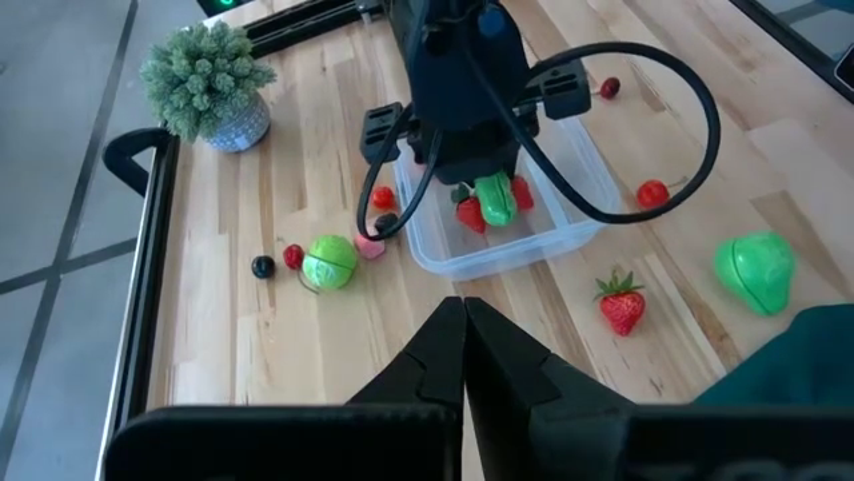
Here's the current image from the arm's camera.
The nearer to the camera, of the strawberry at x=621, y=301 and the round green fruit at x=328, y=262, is the strawberry.
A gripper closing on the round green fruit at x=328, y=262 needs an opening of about 50 millimeters.
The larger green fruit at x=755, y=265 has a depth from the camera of 301 millimeters.
